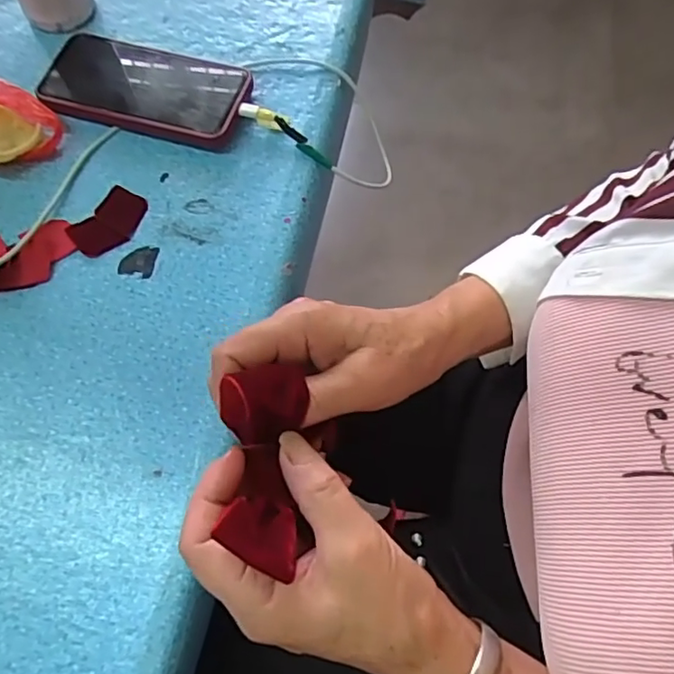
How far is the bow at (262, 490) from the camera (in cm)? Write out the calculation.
Edge pixels: (275, 363), (275, 579)
True size across the view ~ 9.7 cm
Apparent size = 579 - 363 = 216 px
Focal length ~ 590 px
Depth = focal length * true size / apparent size = 590 * 9.7 / 216 = 26.5 cm
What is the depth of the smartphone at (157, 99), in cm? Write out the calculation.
Edge pixels: (46, 71), (238, 116)
True size across the view ~ 15.8 cm
Apparent size = sqrt((238 - 46)**2 + (116 - 71)**2) = 197 px
Depth = focal length * true size / apparent size = 590 * 15.8 / 197 = 47.3 cm
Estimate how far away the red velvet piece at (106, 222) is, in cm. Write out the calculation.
Edge pixels: (78, 250), (140, 196)
True size across the view ~ 6.1 cm
Apparent size = sqrt((140 - 78)**2 + (250 - 196)**2) = 82 px
Depth = focal length * true size / apparent size = 590 * 6.1 / 82 = 43.9 cm
